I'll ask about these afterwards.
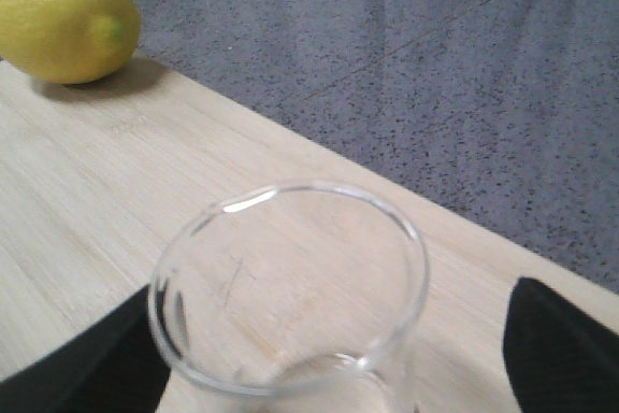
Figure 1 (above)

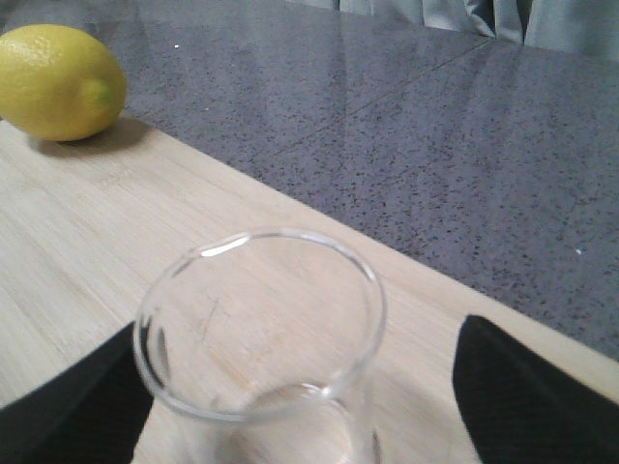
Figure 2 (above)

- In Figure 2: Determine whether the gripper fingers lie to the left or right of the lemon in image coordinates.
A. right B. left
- A
